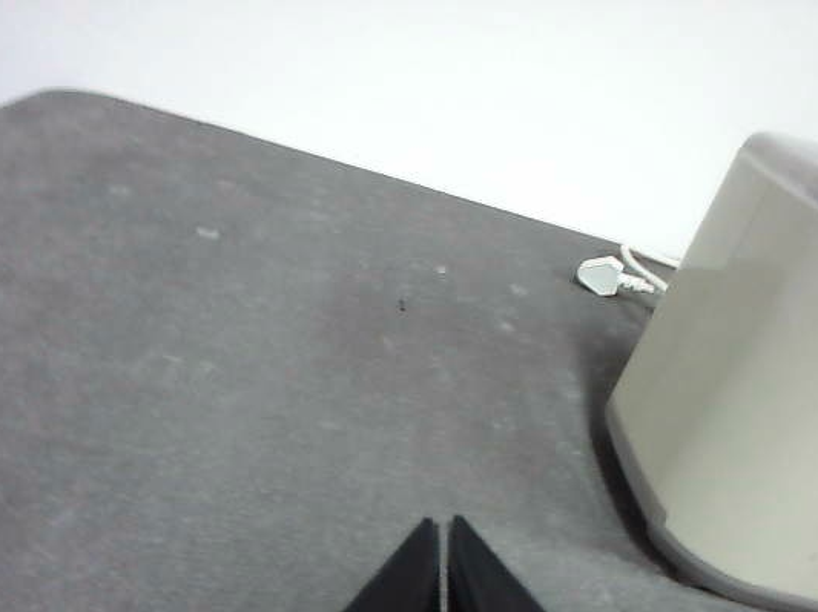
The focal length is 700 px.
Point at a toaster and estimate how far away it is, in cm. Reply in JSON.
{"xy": [777, 385], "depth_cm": 27.4}
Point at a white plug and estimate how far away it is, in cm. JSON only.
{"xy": [600, 275], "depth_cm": 61.5}
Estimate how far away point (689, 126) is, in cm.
71.0
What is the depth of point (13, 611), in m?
0.225
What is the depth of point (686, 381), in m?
0.323
